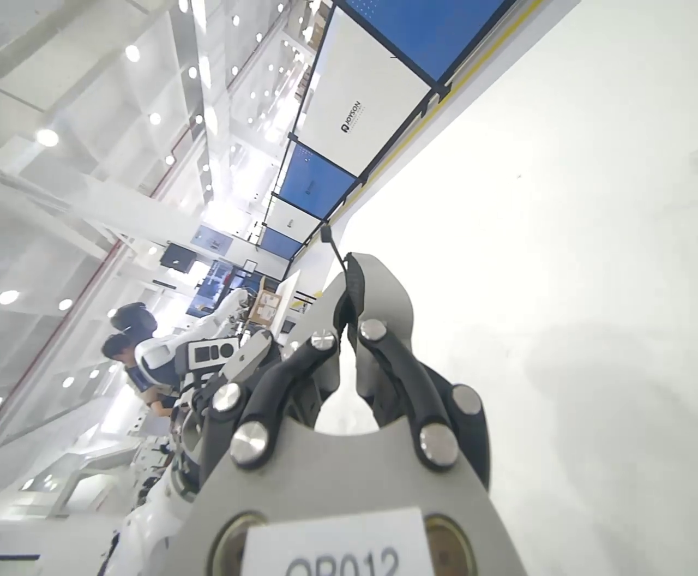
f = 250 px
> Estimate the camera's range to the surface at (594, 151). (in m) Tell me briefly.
Around 0.198 m.
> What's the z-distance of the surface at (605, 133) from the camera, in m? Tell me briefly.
Roughly 0.195 m.
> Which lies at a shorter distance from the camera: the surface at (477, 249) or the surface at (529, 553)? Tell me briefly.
The nearer one is the surface at (529, 553).
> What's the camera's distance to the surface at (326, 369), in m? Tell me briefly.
About 0.083 m.
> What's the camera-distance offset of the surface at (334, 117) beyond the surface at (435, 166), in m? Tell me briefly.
It's 1.634 m deeper.
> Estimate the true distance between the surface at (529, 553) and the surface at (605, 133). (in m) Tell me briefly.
Around 0.293 m.
